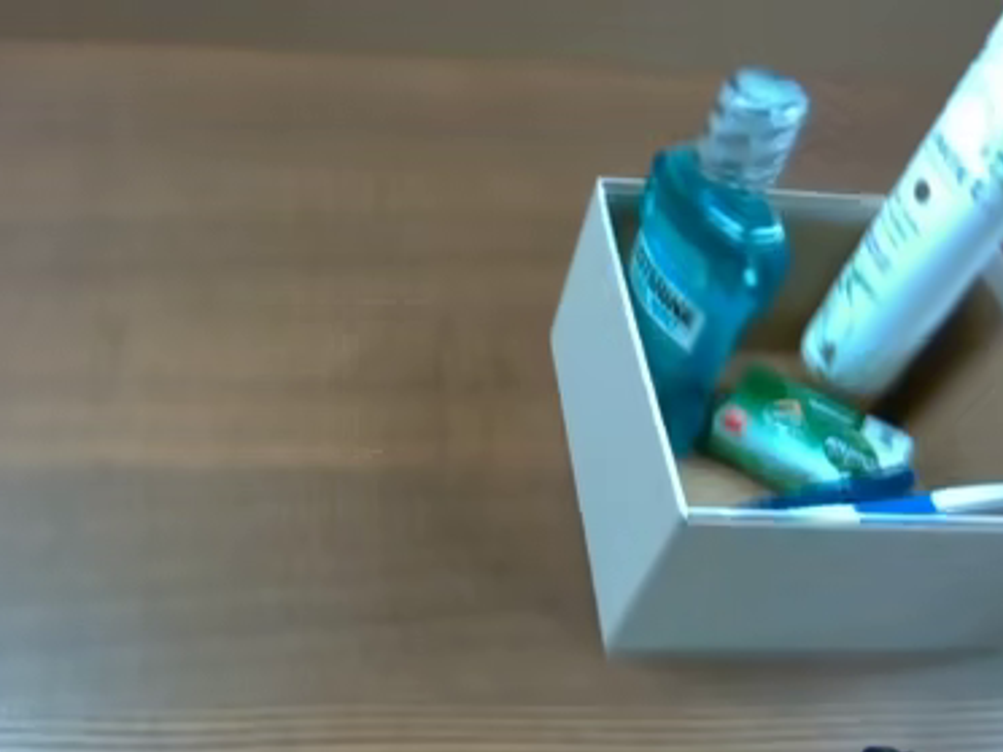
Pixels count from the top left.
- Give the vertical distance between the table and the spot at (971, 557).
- It's 8.3 cm up.
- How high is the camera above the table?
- It's 32.7 cm up.
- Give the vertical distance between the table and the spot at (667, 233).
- Its height is 11.5 cm.
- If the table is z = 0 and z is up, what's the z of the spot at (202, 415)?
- Its height is 0.0 cm.
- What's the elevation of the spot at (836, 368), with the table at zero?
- Its height is 3.8 cm.
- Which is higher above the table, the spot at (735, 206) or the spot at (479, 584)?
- It's the spot at (735, 206).
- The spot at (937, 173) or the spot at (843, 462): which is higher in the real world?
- It's the spot at (937, 173).
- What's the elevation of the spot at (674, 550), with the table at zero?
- It's 8.2 cm up.
